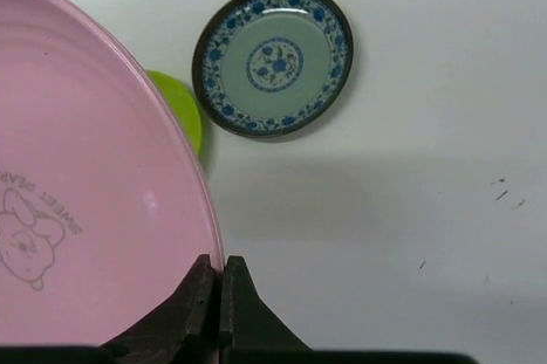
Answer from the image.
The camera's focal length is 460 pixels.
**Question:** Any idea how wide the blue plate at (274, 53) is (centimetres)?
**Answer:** 15.0 centimetres

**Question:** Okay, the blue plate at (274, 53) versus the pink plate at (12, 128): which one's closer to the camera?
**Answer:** the pink plate

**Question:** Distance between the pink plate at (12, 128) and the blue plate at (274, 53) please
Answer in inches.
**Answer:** 12.2 inches

